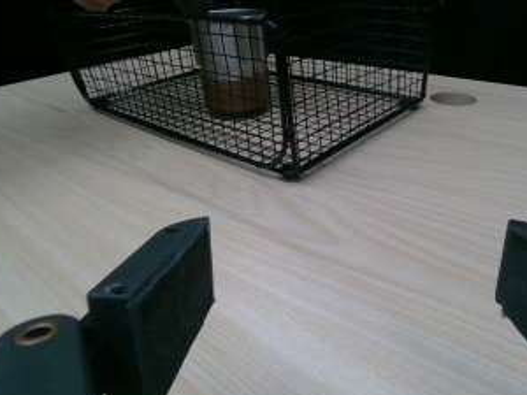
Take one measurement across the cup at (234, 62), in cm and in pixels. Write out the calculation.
Actual size ≈ 6.2 cm
Edges: (200, 65), (267, 61)
Size in pixels = √((267 - 200)² + (65 - 61)²) = 67 px
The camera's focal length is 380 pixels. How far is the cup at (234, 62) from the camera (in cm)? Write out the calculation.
Distance = focal length · actual size / size in pixels = 380 · 6.2 / 67 = 35.2 cm
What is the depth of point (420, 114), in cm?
37.7
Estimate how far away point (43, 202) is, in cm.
26.7
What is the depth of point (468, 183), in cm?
26.5
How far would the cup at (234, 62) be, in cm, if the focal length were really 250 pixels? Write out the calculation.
Distance = focal length · actual size / size in pixels = 250 · 6.2 / 67 = 23.1 cm
